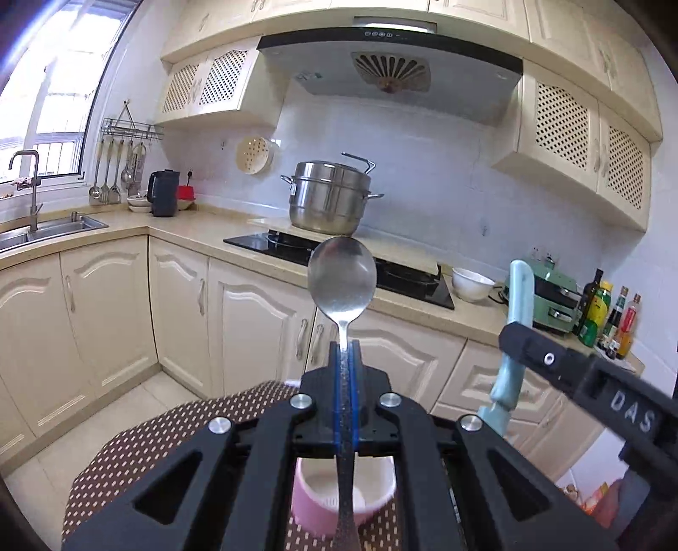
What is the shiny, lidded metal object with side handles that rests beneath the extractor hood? It is a cooking pot.
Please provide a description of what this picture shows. The picture shows a kitchen with cream cabinets, a cooking area beneath an extractor hood, and a black gripper holding a metal utensil in the foreground.
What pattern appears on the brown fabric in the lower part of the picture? Light polka dots
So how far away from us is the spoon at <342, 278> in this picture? 139 millimetres
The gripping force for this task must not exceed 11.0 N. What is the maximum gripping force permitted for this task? 11.0 N
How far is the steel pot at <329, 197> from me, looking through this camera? 844 millimetres
